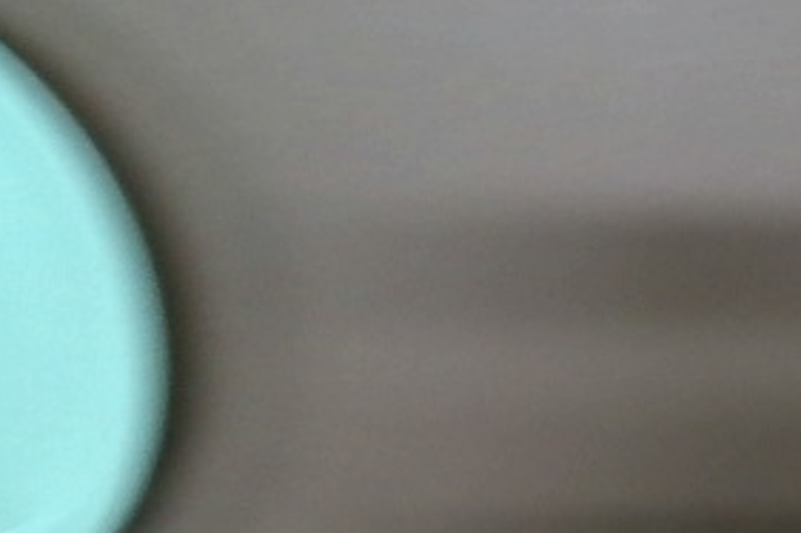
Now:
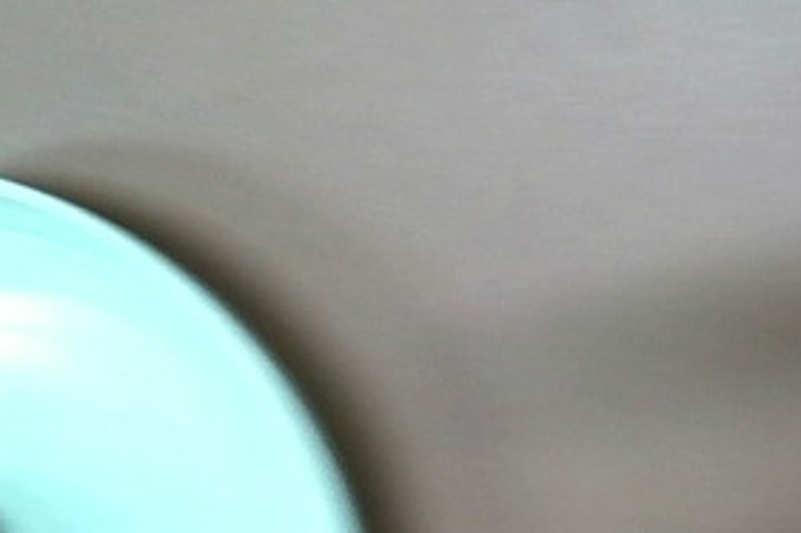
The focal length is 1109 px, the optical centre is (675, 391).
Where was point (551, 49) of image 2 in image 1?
[394, 1]
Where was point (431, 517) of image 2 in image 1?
[217, 346]
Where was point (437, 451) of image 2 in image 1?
[233, 295]
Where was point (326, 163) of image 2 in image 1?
[186, 39]
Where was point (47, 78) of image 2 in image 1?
out of view
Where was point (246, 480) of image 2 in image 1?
[61, 282]
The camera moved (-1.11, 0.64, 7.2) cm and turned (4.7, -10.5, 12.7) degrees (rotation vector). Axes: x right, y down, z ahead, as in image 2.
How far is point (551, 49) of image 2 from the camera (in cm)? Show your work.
Match in image 1: (394, 1)
Lens distortion: small
Without the rotation = (394, 1) rotated by (-4.7, 10.5, -12.7) degrees = (541, 156)
Parallax in y = 156 − 49 = 107 px
Pixels from centre = 156 − 391 = -235 px
Depth = (focal length × move down − pixels from centre × move ahead) ÷ parallax = (1109 × 0.64 − (-235) × 7.2) ÷ 107 = (709.76 − (-1692)) ÷ 107 = 2401.76 ÷ 107 = 22.4 cm
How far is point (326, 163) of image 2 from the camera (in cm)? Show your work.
Match in image 1: (186, 39)
Lens distortion: small
Without the rotation = (186, 39) rotated by (-4.7, 10.5, -12.7) degrees = (369, 240)
Parallax in y = 240 − 163 = 77 px
Pixels from centre = 240 − 391 = -151 px
Depth = (focal length × move down − pixels from centre × move ahead) ÷ parallax = (1109 × 0.64 − (-151) × 7.2) ÷ 77 = (709.76 − (-1087.2)) ÷ 77 = 1796.96 ÷ 77 = 23.3 cm
